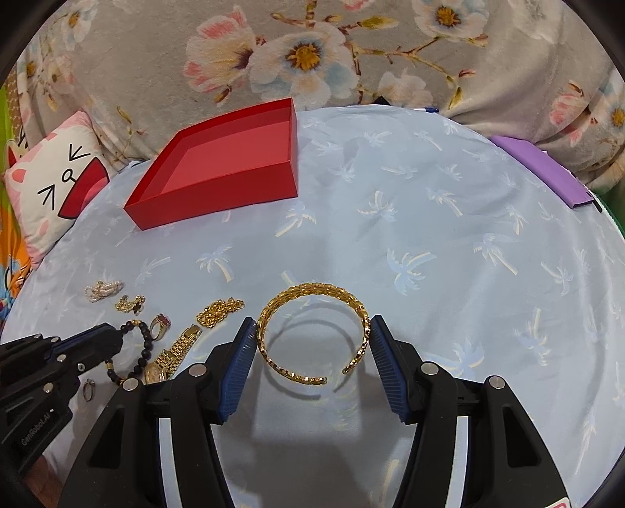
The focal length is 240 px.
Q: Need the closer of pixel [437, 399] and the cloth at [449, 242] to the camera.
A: Pixel [437, 399], I think.
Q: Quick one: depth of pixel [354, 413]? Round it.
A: It's roughly 12cm from the lens.
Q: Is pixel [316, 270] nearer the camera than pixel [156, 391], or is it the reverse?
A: Closer: pixel [156, 391]
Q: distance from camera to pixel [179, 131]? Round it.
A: Somewhere near 38cm.
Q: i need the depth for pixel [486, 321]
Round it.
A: Roughly 14cm.
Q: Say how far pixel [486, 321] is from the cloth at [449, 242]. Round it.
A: roughly 8cm
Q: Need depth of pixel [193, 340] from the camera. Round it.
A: Estimated at 16cm.
